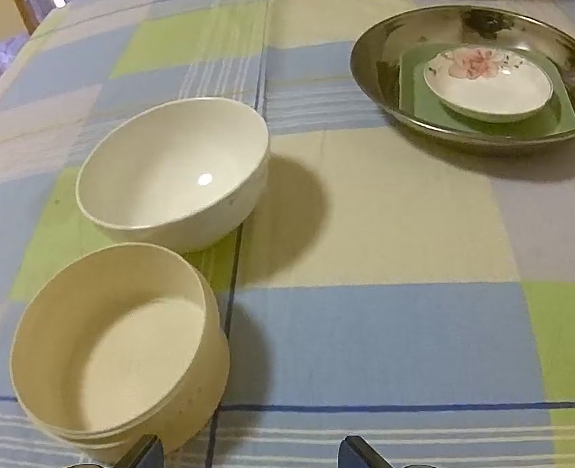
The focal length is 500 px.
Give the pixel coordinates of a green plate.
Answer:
[413,108]

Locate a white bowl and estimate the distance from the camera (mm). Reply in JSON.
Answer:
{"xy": [176, 176], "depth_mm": 346}

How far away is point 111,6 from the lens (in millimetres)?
704

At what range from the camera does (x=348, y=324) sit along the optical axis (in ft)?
0.906

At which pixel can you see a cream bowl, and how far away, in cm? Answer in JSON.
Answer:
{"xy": [115, 345], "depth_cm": 28.9}

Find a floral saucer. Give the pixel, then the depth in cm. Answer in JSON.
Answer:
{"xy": [487, 84], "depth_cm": 39.2}

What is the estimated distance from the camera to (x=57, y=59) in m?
0.613

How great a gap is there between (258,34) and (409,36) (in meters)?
0.178

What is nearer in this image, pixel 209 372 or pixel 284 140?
pixel 209 372

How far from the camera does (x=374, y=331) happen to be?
0.270 m

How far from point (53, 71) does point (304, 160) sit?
41.6 centimetres

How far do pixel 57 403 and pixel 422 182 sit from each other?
0.892ft

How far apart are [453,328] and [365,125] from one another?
7.38 inches

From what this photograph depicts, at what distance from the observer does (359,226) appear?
12.69 inches

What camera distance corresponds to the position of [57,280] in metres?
0.273

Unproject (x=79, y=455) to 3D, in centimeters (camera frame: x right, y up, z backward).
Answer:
(-11.7, -12.1, -24.7)

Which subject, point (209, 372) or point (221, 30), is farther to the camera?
point (221, 30)

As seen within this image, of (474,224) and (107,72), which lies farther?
(107,72)

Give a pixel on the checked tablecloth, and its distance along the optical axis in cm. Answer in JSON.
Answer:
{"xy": [386, 331], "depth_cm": 26.8}

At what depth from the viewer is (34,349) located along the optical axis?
0.843ft

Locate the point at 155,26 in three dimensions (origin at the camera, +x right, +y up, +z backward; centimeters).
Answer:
(-16.4, 27.8, -60.9)

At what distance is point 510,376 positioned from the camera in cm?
23.7
